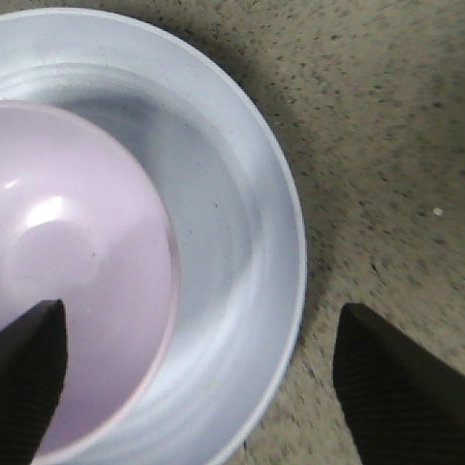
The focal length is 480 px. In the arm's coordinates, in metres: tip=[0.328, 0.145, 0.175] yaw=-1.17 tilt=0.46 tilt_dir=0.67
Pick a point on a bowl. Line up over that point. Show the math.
Bowl: at (25, 207)
Spot straight below the gripper: (228, 300)
Gap right in the image ≈ -0.096 m
Gap up in the image ≈ 0.040 m
Image right, in the arm's axes = (cos(yaw), sin(yaw)) = (cos(-1.17), sin(-1.17)) = (0.390, -0.921)
Image up, in the arm's axes = (-sin(yaw), cos(yaw)) = (0.921, 0.390)
Move = gap right × image right + gap up × image up = -0.096 × (0.390, -0.921) + 0.040 × (0.921, 0.390) = (-0.001, 0.104) m
Target = tip + move = (0.328, 0.145) + (-0.001, 0.104) = (0.327, 0.249) m
Distance to move = √((-0.001)² + 0.104²) = 0.104 m
Lined up before moving (within 0.02 m)? 0.104 ≥ 0.02, so no
